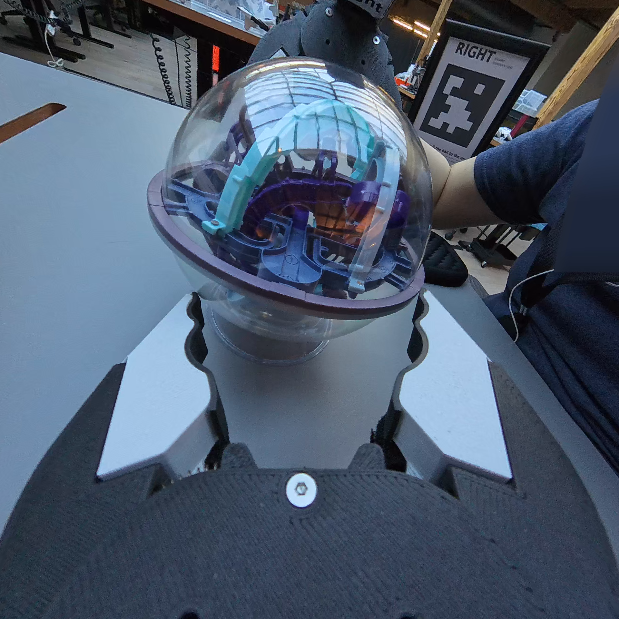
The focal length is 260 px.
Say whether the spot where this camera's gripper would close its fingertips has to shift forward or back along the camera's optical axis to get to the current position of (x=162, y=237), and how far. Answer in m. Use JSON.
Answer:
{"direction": "back", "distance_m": 0.046}

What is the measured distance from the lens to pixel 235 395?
0.577ft

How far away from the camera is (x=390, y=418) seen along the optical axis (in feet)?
0.25

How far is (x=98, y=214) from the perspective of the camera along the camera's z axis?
0.824 ft

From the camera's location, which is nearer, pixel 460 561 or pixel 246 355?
pixel 460 561

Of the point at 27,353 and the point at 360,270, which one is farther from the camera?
the point at 27,353

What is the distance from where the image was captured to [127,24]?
4.29 metres

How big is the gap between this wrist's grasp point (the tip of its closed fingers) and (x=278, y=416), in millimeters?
92

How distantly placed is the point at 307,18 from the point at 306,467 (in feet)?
1.03

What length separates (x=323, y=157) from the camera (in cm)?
10.9

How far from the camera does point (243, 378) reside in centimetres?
18.6

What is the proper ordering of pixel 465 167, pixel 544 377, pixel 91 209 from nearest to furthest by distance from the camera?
1. pixel 91 209
2. pixel 544 377
3. pixel 465 167

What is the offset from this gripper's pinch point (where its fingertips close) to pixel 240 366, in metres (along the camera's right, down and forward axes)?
(-0.050, 0.056, 0.039)

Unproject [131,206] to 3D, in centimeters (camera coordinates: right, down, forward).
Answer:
(-18.7, -10.7, 27.2)

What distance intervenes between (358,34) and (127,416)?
28.9 centimetres

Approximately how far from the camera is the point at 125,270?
0.712 feet

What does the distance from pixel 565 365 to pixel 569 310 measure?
0.06 m

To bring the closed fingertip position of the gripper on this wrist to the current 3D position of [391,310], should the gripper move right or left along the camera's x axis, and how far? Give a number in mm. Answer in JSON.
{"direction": "right", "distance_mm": 38}

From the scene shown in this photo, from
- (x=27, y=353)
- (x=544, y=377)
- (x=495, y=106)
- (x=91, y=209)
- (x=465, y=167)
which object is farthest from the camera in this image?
(x=495, y=106)

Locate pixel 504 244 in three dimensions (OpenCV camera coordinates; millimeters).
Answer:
(1937, -643, 2585)

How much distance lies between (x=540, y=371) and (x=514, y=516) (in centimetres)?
32.9

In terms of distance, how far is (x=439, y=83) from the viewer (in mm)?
718

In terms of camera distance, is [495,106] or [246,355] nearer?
[246,355]

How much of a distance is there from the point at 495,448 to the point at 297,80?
0.493 feet

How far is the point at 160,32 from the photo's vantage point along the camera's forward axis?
4.136 ft

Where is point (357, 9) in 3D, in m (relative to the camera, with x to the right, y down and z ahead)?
(0.036, -0.230, 0.199)

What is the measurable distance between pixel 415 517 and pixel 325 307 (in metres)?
0.07
